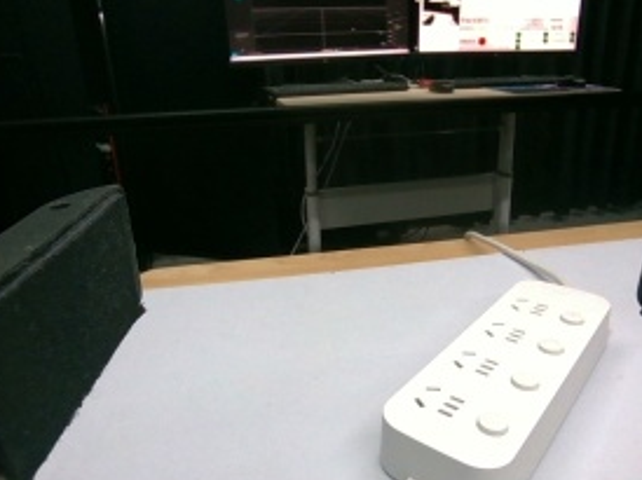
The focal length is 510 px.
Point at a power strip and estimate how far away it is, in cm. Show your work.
Location: (474, 417)
Opposite edges: (433, 360), (556, 432)
Size in the image = sqrt((556 - 433)^2 + (432 - 360)^2) = 143 px
True size: about 7.5 cm
Depth = focal length * true size / size in the image = 510 * 7.5 / 143 = 26.7 cm
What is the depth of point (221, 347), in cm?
37.6
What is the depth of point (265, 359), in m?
0.359
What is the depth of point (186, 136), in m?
2.010
